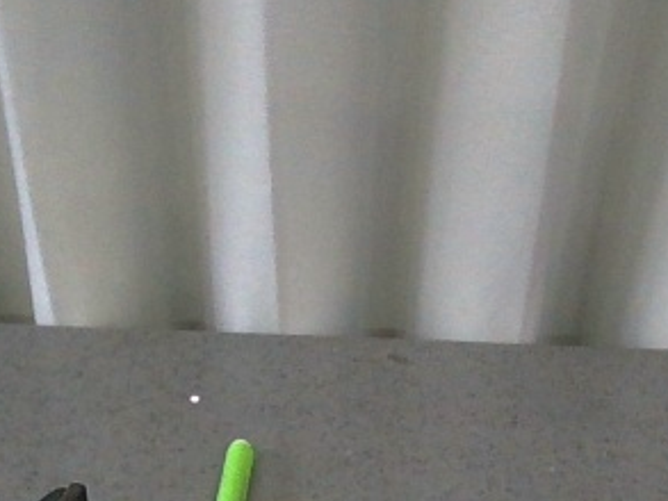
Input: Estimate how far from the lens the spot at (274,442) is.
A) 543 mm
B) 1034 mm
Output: A) 543 mm
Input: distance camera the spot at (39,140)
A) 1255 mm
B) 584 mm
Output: B) 584 mm
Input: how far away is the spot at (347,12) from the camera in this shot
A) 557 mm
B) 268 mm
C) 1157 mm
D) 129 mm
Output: A) 557 mm
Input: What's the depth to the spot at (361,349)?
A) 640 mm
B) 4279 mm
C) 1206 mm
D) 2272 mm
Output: A) 640 mm
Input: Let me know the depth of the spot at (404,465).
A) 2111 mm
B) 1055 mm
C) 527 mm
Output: C) 527 mm
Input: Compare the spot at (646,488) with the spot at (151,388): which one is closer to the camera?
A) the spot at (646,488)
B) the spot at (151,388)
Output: A) the spot at (646,488)
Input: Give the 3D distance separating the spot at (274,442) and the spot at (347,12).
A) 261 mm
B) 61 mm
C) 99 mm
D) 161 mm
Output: A) 261 mm
